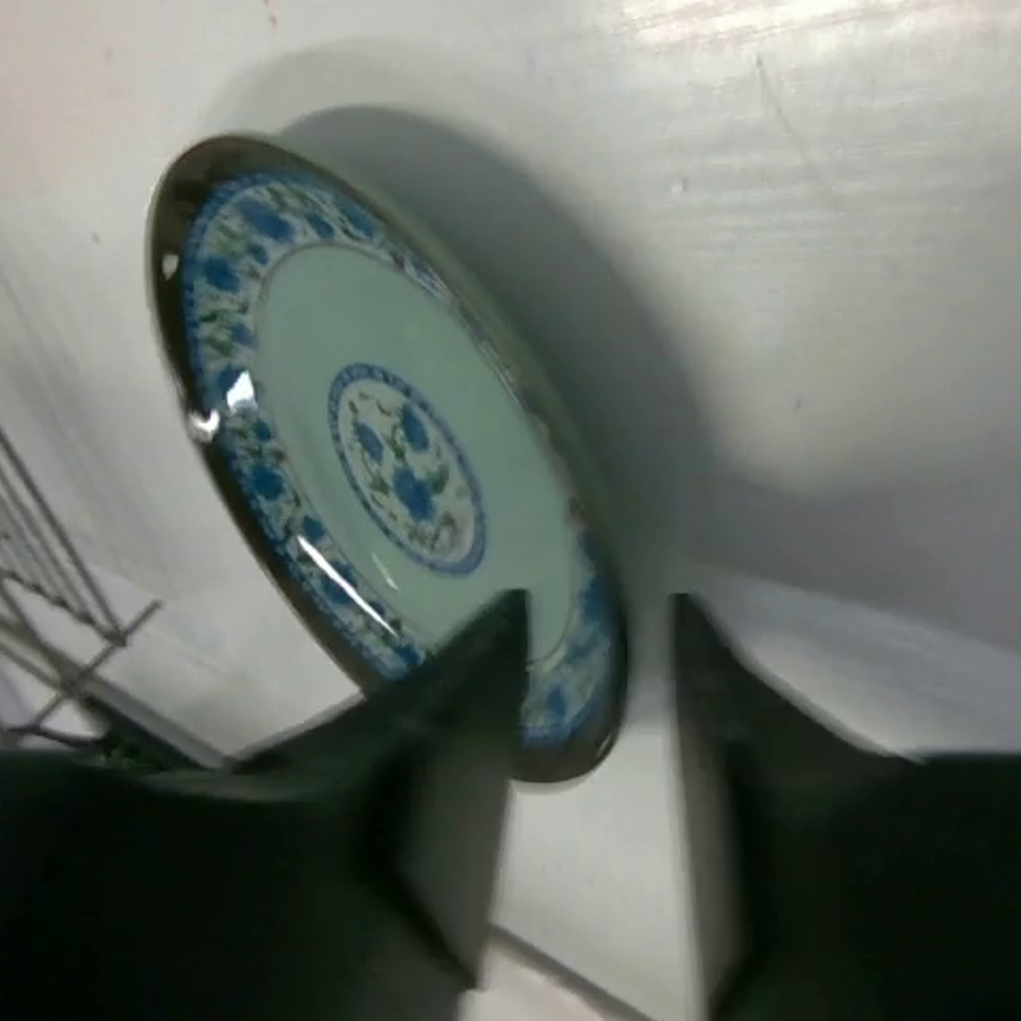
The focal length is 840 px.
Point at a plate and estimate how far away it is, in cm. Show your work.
Location: (371, 426)
Edges: (218, 138), (566, 777)
Apparent size = sqrt((566 - 218)**2 + (777 - 138)**2) = 728 px
True size ~ 14.7 cm
Distance from the camera = focal length * true size / apparent size = 840 * 14.7 / 728 = 17.0 cm
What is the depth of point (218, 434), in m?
0.217
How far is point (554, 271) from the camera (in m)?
0.141
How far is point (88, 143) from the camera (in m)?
0.207
